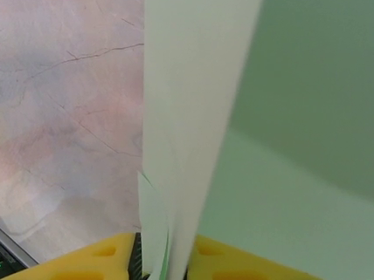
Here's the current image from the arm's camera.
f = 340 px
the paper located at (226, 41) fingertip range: 6.4 cm
